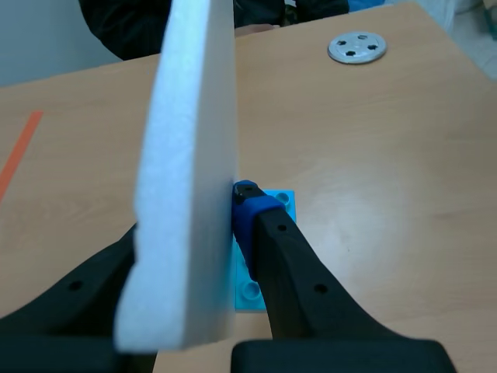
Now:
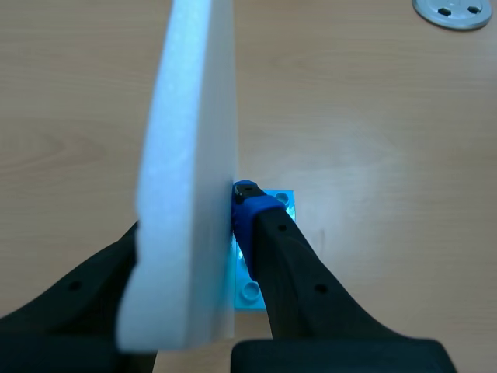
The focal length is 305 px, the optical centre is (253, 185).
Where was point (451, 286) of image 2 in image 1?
[369, 242]
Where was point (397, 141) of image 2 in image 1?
[323, 152]
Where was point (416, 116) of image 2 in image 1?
[336, 131]
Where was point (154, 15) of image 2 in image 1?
[144, 103]
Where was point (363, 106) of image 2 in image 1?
[296, 132]
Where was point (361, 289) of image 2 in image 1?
hidden
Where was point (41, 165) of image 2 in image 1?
[78, 219]
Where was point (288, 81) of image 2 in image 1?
[241, 127]
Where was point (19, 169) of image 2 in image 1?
[64, 224]
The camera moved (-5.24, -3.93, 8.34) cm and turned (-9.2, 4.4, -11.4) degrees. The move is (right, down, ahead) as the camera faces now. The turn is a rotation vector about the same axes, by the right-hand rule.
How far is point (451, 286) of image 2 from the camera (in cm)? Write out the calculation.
Match in image 1: (369, 242)
Lens distortion: small
Without the rotation = (369, 242) rotated by (9.2, -4.4, 11.4) degrees = (333, 210)
Parallax in x = 333 - 451 = -118 px
Pixels from centre = 333 - 253 = 80 px
Depth = (focal length · move right - pixels from centre · move ahead) / parallax = (305 · (-5.24) - 80 · 8.34) / (-118) = (-1598.2 - 667.2) / (-118) = -2265.4 / (-118) = 19.2 cm
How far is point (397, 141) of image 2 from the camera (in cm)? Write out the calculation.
Match in image 1: (323, 152)
Lens distortion: small
Without the rotation = (323, 152) rotated by (9.2, -4.4, 11.4) degrees = (310, 115)
Parallax in x = 310 - 397 = -87 px
Pixels from centre = 310 - 253 = 57 px
Depth = (focal length · move right - pixels from centre · move ahead) / parallax = (305 · (-5.24) - 57 · 8.34) / (-87) = (-1598.2 - 475.38) / (-87) = -2073.58 / (-87) = 23.8 cm
